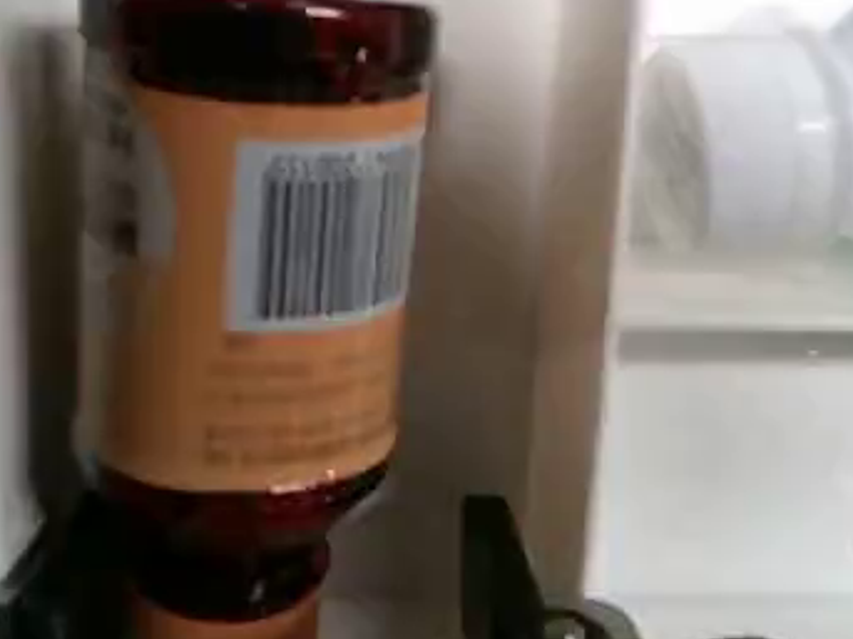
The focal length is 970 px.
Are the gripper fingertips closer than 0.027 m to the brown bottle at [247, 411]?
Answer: No
